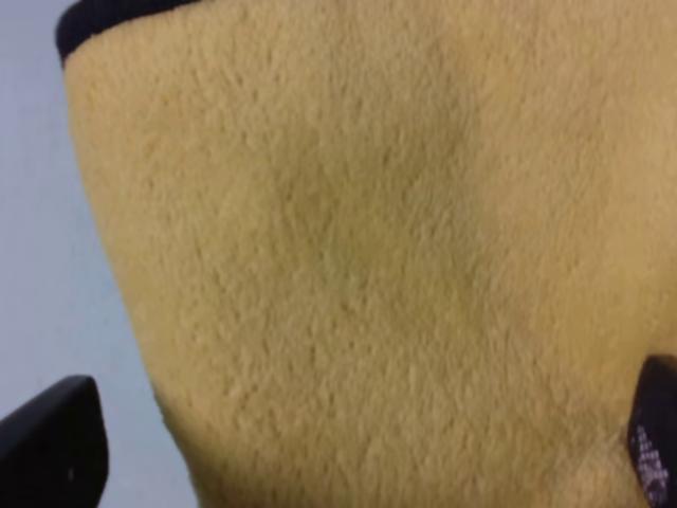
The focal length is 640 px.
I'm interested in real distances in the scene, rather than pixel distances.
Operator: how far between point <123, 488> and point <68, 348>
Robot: 4.6cm
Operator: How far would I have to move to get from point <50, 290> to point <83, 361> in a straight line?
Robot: 2.5cm
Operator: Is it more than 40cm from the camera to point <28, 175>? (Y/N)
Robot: N
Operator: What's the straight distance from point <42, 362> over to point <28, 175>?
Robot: 6.0cm
